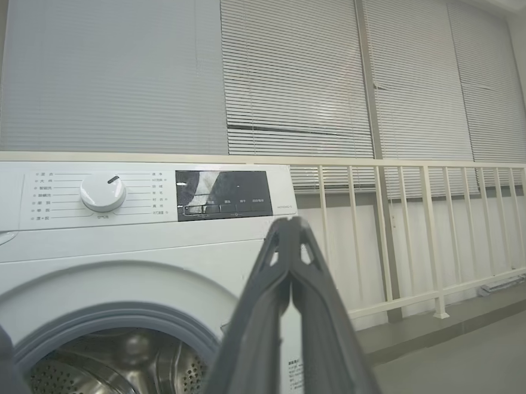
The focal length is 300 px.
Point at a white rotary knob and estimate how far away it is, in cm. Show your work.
Position in the image: (103, 188)
Edges: (80, 192), (125, 192)
Span in pixels = 125 − 80 = 45 px
Actual span ≈ 5.8 cm
Distance = focal length × actual span ÷ span in pixels = 300 × 5.8 ÷ 45 = 38.7 cm
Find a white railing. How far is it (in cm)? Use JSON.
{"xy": [469, 237], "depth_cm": 159.1}
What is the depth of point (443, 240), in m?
1.521
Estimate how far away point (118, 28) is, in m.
1.206
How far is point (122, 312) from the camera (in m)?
0.383
